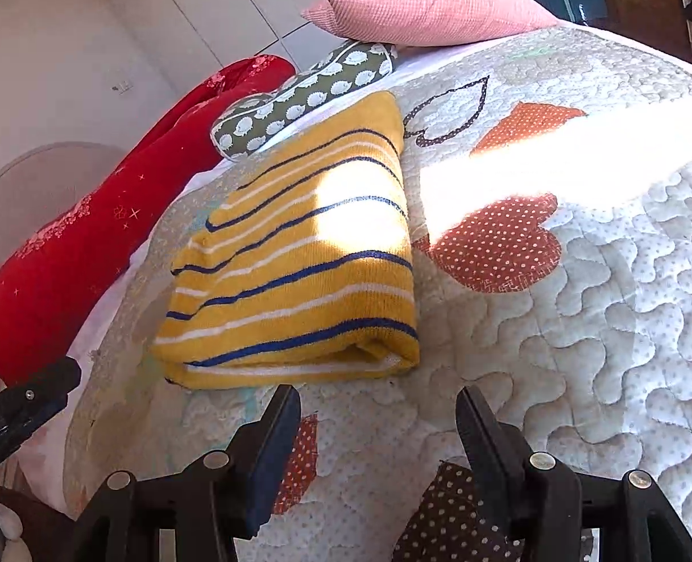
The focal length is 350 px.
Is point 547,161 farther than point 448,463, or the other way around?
point 547,161

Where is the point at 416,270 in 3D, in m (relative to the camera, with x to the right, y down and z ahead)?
(0.043, -0.007, 0.212)

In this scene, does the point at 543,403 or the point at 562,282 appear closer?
the point at 543,403

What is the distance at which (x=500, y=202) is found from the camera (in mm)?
210

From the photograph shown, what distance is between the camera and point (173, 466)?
0.671 feet

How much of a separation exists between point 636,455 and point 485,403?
67 mm

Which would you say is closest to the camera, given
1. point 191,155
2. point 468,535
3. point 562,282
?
point 468,535

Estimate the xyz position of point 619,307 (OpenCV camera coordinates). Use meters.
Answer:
(0.124, 0.011, 0.123)

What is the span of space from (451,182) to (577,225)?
11.1cm

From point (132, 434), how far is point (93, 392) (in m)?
0.184

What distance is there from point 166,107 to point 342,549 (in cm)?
255.5

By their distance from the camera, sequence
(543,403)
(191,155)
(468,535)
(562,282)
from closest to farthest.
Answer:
1. (468,535)
2. (543,403)
3. (562,282)
4. (191,155)

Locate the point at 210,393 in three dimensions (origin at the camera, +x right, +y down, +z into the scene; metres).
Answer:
(-0.103, 0.083, 0.240)

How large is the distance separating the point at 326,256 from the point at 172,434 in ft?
0.616

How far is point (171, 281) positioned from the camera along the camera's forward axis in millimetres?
453

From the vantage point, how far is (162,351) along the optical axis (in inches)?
8.81

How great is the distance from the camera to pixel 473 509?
4.01 inches

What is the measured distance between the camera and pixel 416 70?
1.733ft

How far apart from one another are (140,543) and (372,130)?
0.902 ft

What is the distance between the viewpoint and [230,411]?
0.705ft

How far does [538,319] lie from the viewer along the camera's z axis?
0.476 feet

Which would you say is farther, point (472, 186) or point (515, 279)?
point (472, 186)

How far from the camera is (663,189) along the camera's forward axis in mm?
140
